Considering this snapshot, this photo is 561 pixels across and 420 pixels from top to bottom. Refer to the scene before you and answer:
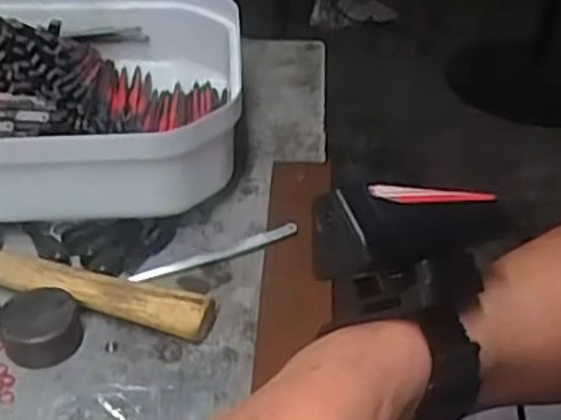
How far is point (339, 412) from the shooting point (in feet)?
0.789

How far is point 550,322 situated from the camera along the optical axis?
0.986 ft

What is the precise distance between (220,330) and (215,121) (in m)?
0.119

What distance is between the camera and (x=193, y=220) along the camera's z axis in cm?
47.5

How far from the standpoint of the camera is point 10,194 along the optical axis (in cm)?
43.8

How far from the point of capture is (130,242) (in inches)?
17.16

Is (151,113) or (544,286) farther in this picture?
(151,113)

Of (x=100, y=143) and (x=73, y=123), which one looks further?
(x=73, y=123)

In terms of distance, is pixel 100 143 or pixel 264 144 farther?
pixel 264 144

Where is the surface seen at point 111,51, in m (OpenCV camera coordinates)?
(-0.131, -0.122, 0.613)

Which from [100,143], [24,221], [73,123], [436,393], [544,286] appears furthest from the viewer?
[73,123]

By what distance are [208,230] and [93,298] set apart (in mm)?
94

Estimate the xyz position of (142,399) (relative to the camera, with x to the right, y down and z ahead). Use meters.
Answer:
(-0.063, 0.087, 0.352)

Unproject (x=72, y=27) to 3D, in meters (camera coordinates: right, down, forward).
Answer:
(-0.158, -0.137, 0.600)

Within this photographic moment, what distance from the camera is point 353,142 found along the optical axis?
1.863 meters

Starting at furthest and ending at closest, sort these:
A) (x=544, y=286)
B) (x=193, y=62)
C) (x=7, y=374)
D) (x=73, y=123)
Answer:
(x=193, y=62)
(x=73, y=123)
(x=7, y=374)
(x=544, y=286)

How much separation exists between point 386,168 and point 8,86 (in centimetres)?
145.3

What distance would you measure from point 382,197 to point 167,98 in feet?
1.129

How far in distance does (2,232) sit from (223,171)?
0.443 feet

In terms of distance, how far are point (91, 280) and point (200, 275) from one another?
0.062 meters

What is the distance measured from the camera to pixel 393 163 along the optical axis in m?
1.882

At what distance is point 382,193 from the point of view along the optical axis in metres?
0.270

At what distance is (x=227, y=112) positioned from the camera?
44.6 cm
